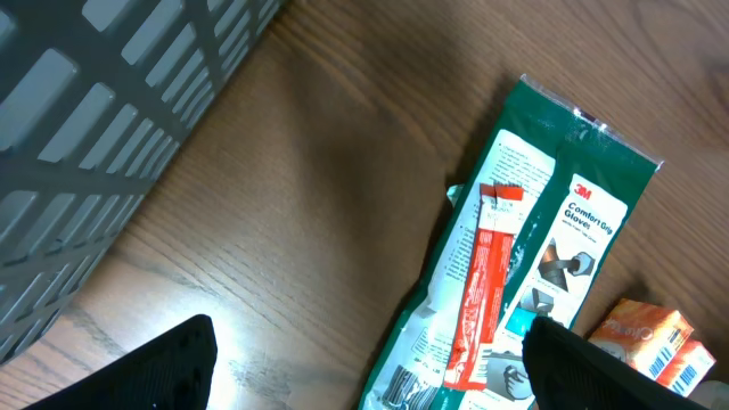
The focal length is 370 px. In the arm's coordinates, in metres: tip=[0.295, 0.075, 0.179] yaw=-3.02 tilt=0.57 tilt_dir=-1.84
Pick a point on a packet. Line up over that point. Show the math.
Packet: at (685, 371)
Where the gripper would land: (305, 266)
Offset right in the image ≈ 0.287 m
Offset up in the image ≈ -0.080 m
Image right, in the arm's axes = (cos(yaw), sin(yaw)) = (cos(-3.02), sin(-3.02)) = (-0.993, -0.121)
Image up, in the arm's axes = (-sin(yaw), cos(yaw)) = (0.121, -0.993)
Move = offset right × image right + offset up × image up = 0.287 × (-0.993, -0.121) + (-0.080) × (0.121, -0.993) = (-0.295, 0.045) m
Target = tip + move = (0.295, 0.075) + (-0.295, 0.045) = (0.000, 0.120) m
Distance to move = √((-0.295)² + 0.045²) = 0.298 m
Lined up before the move (within 0.02 m)? 0.298 ≥ 0.02, so no
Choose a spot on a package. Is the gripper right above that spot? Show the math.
Package: at (555, 154)
Where the gripper would land: (305, 266)
Offset right in the image ≈ 0.179 m
Offset up in the image ≈ 0.085 m
Image right, in the arm's axes = (cos(yaw), sin(yaw)) = (cos(-3.02), sin(-3.02)) = (-0.993, -0.121)
Image up, in the arm's axes = (-sin(yaw), cos(yaw)) = (0.121, -0.993)
Move = offset right × image right + offset up × image up = 0.179 × (-0.993, -0.121) + 0.085 × (0.121, -0.993) = (-0.167, -0.106) m
Target = tip + move = (0.295, 0.075) + (-0.167, -0.106) = (0.128, -0.031) m
Distance to move = √((-0.167)² + (-0.106)²) = 0.198 m
Lined up (within 0.02 m)? 0.198 ≥ 0.02, so no
